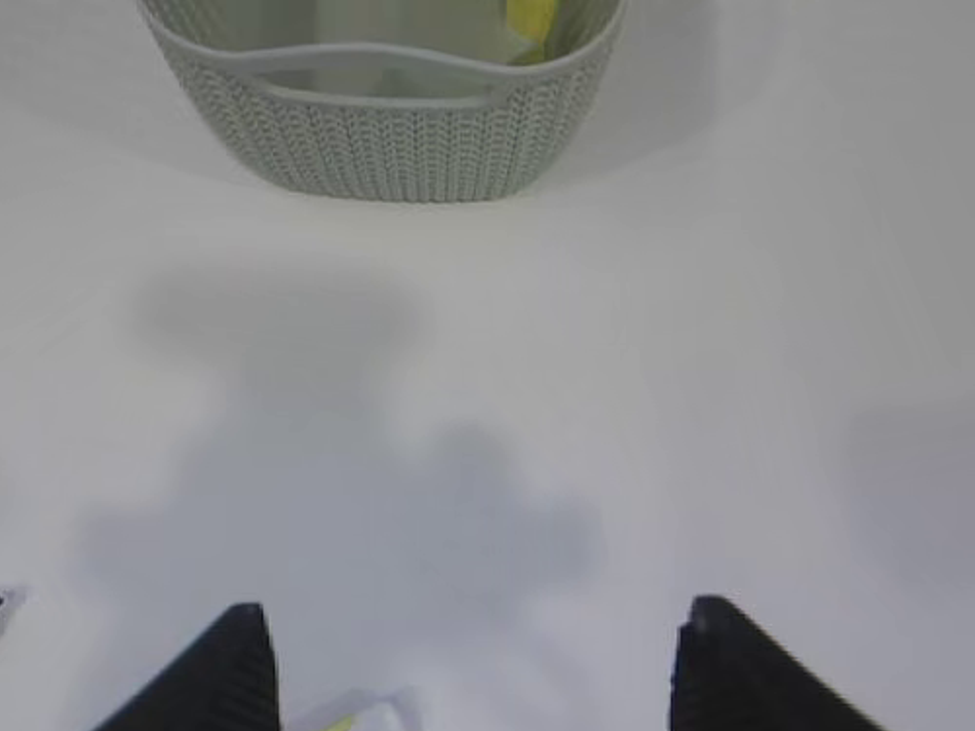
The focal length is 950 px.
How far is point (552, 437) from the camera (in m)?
0.33
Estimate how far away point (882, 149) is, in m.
0.37
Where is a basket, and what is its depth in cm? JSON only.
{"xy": [482, 127], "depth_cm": 29.4}
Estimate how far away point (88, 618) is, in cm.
30.9
